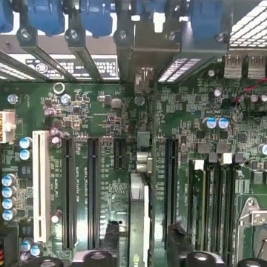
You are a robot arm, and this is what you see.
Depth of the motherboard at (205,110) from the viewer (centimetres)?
23.5 centimetres from the camera.
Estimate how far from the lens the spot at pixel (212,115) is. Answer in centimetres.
Close to 23.5 centimetres.
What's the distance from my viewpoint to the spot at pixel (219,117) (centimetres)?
Approximately 23.5 centimetres.
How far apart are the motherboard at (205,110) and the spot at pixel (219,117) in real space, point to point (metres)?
Estimated: 0.013 metres.
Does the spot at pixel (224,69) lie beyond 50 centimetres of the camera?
no
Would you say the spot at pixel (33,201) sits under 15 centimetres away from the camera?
no
